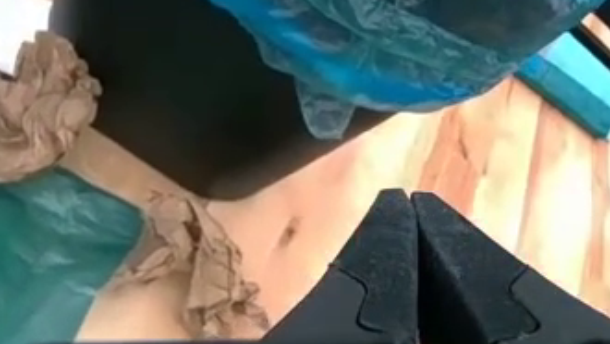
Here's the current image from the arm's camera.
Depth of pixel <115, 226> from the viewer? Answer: Approximately 0.296 metres.
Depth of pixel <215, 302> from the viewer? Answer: Approximately 0.298 metres.
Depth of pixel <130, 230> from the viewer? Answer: Approximately 0.296 metres.
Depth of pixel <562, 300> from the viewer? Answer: Approximately 0.065 metres.
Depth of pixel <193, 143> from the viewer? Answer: Approximately 0.294 metres.
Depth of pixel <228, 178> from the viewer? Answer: Approximately 0.316 metres.
